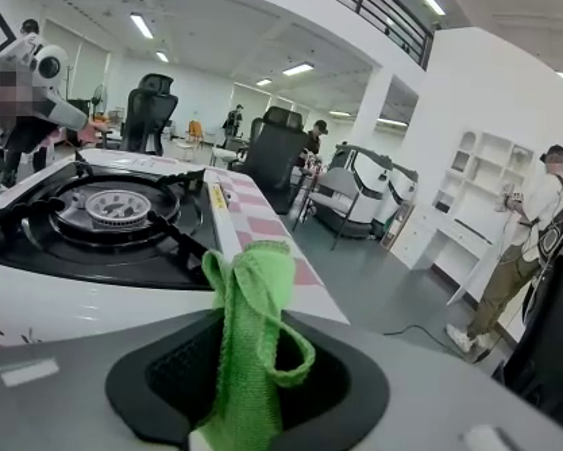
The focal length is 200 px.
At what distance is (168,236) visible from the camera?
165 millimetres

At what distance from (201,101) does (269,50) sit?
2629mm

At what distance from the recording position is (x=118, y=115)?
441.3 cm

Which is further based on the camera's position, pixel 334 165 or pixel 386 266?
pixel 334 165

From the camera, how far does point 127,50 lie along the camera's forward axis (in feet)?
11.57

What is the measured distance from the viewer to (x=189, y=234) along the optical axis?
0.591 feet

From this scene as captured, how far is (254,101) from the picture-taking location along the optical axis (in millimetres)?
5078

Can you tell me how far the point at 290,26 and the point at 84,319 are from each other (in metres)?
3.76

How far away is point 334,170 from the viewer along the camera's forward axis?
7.531 feet

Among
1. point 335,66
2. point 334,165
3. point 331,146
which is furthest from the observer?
point 331,146

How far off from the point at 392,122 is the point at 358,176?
4023 mm

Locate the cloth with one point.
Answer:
[249, 328]

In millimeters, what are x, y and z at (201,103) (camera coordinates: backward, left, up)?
(-4967, 2221, 3523)

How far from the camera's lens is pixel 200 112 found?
16.662 ft

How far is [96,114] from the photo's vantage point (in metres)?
3.33

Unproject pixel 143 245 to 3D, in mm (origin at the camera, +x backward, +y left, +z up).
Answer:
(-147, 115, -18)

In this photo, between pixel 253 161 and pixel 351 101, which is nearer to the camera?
pixel 253 161

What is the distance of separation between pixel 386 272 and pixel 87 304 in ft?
7.99
